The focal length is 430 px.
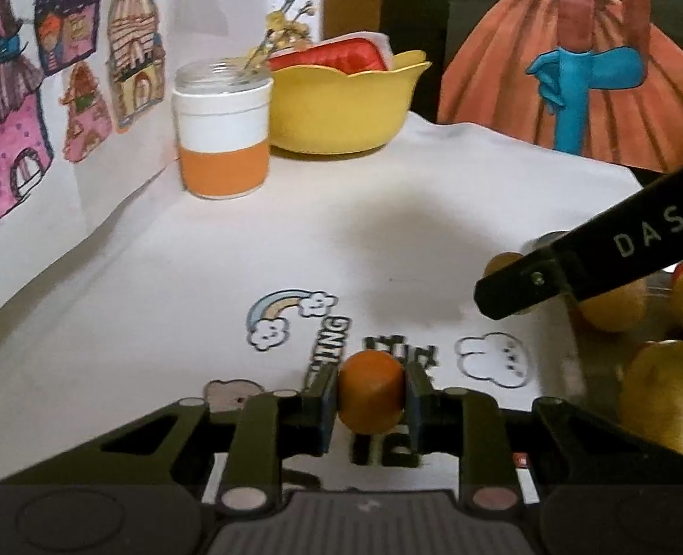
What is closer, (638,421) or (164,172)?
(638,421)

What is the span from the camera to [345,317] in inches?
9.24

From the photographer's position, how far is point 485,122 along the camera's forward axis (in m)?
0.748

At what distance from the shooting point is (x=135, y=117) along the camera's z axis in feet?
0.869

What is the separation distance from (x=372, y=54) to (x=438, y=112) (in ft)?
1.426

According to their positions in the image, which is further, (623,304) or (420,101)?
(420,101)

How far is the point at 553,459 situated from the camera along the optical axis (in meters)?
0.070

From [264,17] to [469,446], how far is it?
549 millimetres

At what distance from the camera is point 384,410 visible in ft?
0.416

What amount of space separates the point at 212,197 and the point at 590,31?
0.733m

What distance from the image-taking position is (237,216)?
32.3cm

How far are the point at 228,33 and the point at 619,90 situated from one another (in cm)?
72.2

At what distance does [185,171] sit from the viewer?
0.338 m

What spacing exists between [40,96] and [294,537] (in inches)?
9.15

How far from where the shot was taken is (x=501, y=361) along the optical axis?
8.14 inches

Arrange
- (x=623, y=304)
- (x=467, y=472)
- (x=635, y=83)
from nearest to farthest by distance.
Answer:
(x=467, y=472) < (x=623, y=304) < (x=635, y=83)

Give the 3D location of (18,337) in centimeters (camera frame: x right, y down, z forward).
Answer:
(-18.2, 3.4, 18.9)

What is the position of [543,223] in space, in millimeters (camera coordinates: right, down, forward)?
(171, -46, 332)

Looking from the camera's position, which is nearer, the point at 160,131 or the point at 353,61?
the point at 160,131

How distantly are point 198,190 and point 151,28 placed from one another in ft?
0.465

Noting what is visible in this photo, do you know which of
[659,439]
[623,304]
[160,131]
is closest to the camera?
[659,439]

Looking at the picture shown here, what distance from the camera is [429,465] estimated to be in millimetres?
159

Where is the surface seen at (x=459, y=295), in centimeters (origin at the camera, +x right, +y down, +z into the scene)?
(7.1, 1.1, 25.3)
